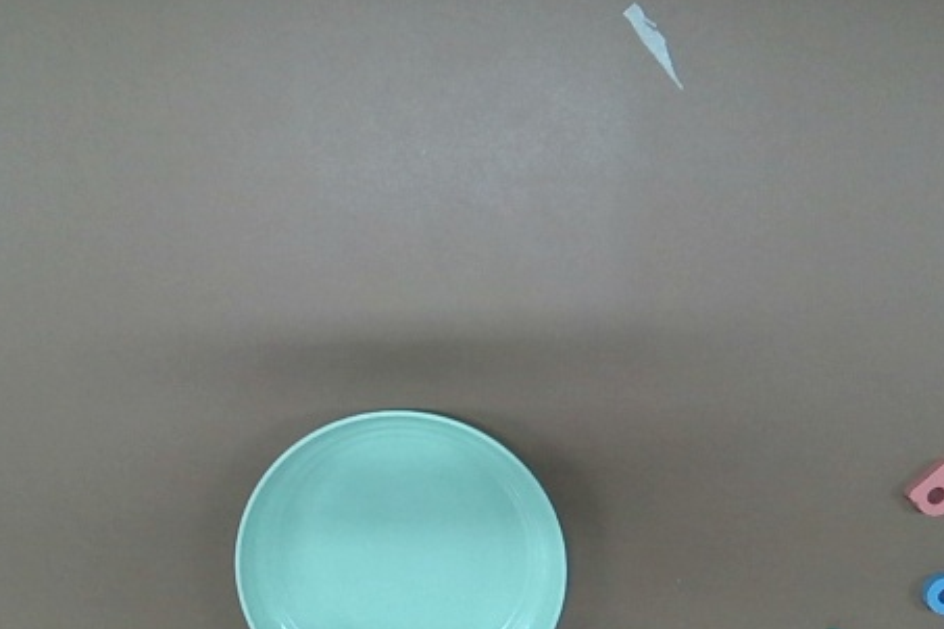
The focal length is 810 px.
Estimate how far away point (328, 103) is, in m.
0.464
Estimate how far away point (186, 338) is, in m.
0.490
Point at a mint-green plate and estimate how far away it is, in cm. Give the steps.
Position in the image: (403, 555)
Edges: (236, 566), (565, 566)
Size in the image = 565 − 236 = 329 px
Real size ≈ 19.7 cm
Depth = focal length × real size ÷ size in the image = 810 × 19.7 ÷ 329 = 48.5 cm
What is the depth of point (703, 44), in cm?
44.9
